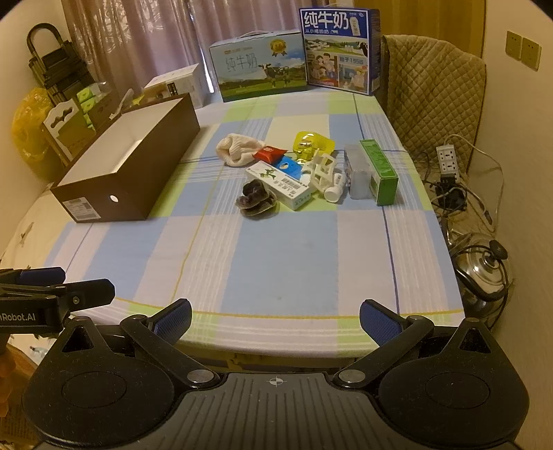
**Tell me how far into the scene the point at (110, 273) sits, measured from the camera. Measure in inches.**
14.8 in

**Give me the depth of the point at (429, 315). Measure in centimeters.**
26.6 cm

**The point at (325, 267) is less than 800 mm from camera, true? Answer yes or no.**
Yes

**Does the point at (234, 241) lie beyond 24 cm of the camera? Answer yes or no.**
Yes

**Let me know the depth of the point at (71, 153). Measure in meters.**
1.105 m

